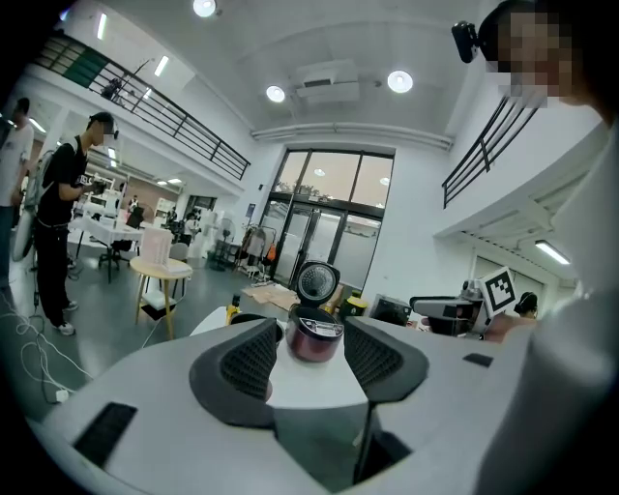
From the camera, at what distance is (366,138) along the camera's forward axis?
135.04 inches

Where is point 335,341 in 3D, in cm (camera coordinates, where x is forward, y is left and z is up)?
(55.6, -10.5, -40.4)

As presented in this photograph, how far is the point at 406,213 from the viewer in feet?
9.632

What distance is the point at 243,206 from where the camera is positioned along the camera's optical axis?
4.456 meters

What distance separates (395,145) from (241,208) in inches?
196.28

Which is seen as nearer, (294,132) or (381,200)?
(381,200)

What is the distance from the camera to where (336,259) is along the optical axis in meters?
3.624

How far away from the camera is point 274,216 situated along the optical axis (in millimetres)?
4418

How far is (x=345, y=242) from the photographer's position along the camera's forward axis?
3.614 meters

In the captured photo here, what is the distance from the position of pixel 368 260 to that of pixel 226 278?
3420 mm

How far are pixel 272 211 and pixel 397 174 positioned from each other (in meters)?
3.719

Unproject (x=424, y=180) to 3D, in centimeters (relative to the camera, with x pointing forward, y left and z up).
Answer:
(284.2, -276.3, 163.9)

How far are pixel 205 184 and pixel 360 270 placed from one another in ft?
17.699

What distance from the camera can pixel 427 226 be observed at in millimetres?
2724

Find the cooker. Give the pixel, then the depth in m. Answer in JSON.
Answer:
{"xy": [313, 338], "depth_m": 0.538}

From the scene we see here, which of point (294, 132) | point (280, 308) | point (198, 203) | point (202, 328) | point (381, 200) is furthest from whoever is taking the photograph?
point (198, 203)

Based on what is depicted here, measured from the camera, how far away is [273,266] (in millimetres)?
4088
